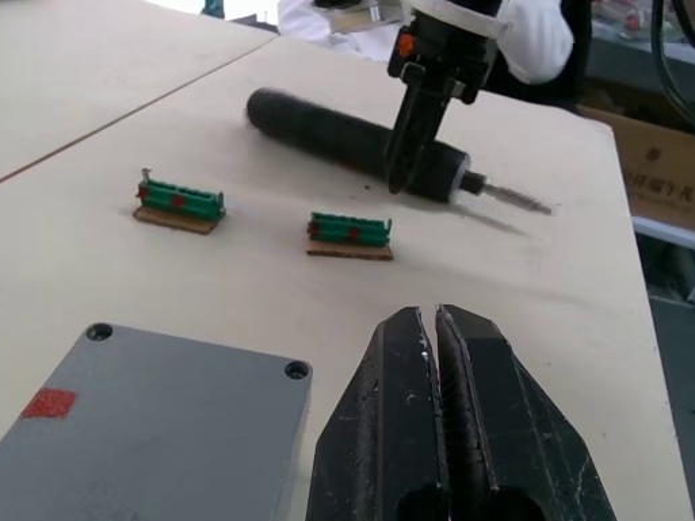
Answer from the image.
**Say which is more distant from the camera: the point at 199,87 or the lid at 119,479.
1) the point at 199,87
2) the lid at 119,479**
1

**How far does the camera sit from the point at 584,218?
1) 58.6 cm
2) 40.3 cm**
2

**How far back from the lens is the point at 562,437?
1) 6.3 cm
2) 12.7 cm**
1

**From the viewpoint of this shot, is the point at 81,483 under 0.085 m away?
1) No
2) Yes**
1

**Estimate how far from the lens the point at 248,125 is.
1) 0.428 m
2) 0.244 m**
1

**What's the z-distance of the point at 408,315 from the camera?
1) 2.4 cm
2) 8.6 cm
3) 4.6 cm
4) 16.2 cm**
2

